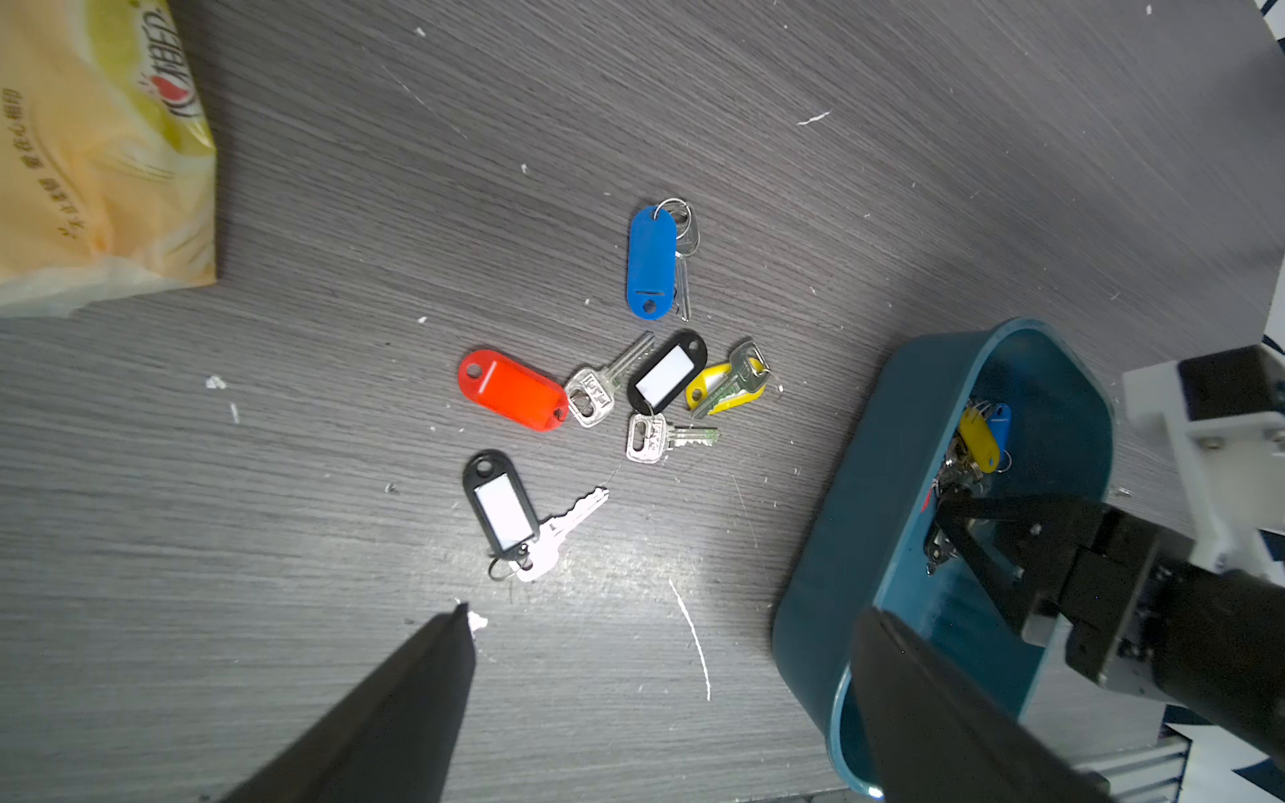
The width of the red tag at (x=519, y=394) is 2 cm.
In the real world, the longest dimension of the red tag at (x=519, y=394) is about 5 cm.
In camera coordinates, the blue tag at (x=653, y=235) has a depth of 21 cm.
